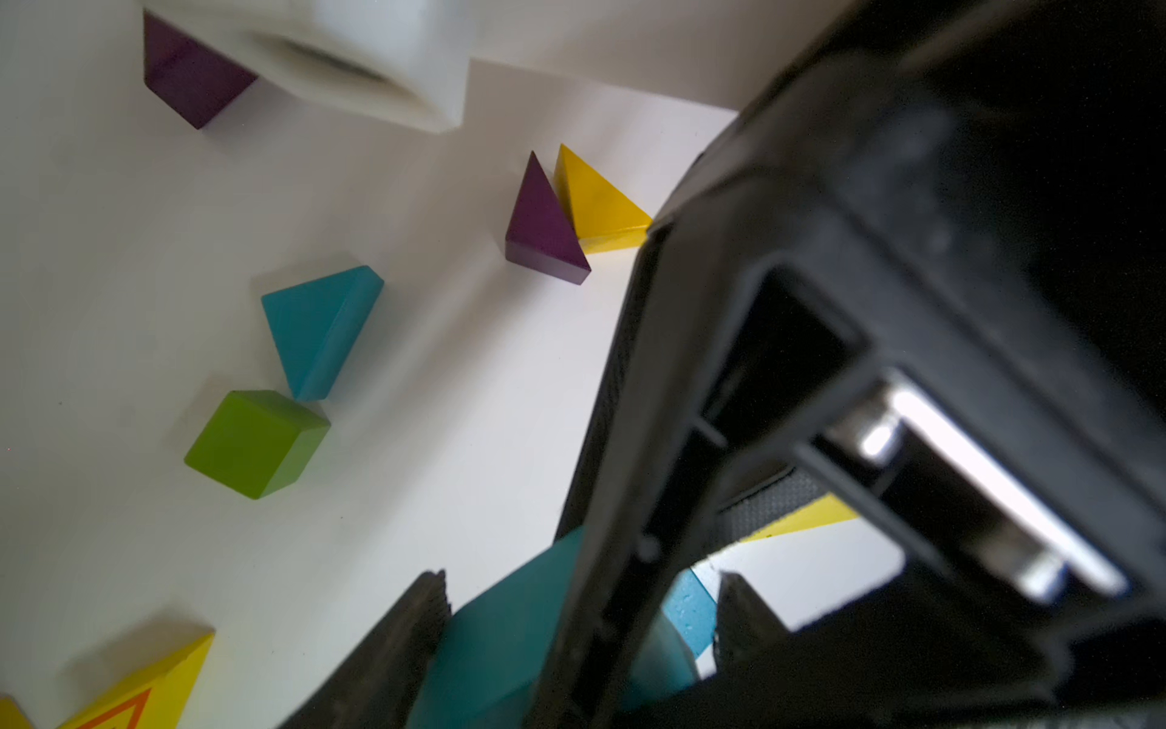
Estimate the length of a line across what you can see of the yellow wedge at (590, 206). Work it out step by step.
True size: about 2.7 cm
Endpoints: (573, 227), (610, 183)
Size in the image = sqrt((610 - 573)^2 + (227 - 183)^2) = 57 px
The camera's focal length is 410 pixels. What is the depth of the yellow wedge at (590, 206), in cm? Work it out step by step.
Depth = focal length * true size / size in the image = 410 * 2.7 / 57 = 19.4 cm
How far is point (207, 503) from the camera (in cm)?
17.9
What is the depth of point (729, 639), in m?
0.09
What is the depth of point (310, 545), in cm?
18.6
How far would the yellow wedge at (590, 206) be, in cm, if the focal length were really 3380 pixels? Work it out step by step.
Depth = focal length * true size / size in the image = 3380 * 2.7 / 57 = 160.1 cm
